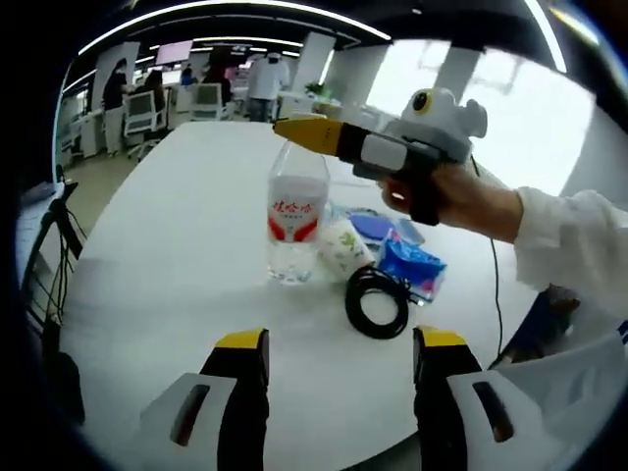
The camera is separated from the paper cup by 29 centimetres.
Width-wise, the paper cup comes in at 6 centimetres.
